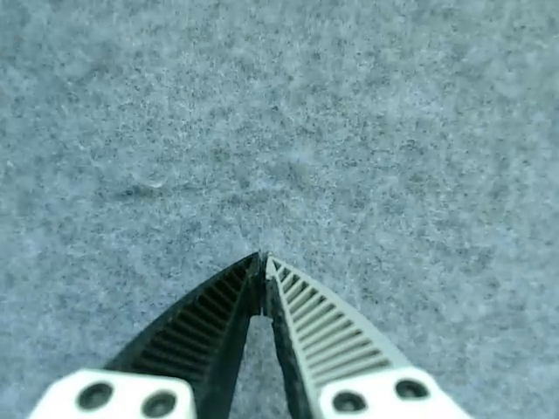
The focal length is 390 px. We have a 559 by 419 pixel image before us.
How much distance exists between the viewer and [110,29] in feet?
0.45

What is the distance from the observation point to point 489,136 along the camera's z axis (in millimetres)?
134

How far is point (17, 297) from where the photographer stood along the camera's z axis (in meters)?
0.13

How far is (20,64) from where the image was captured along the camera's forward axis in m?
0.14

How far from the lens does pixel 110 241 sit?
0.14m

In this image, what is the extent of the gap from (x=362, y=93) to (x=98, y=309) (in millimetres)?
116

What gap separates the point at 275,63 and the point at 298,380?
10.2 centimetres

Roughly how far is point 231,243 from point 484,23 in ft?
0.38

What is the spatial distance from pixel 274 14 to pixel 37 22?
0.272 feet

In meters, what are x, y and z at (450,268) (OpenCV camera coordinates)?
(0.057, 0.019, 0.133)

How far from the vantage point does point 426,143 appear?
0.13 metres

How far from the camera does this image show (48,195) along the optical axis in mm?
136

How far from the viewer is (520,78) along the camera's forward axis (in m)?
0.14

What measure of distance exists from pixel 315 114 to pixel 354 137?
15 mm

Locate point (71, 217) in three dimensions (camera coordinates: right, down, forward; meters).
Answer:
(-0.071, 0.002, 0.136)

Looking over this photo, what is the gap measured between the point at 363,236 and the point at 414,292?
0.03m

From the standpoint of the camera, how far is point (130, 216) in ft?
0.44

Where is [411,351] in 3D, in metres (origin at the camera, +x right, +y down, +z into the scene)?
(0.044, 0.047, 0.131)
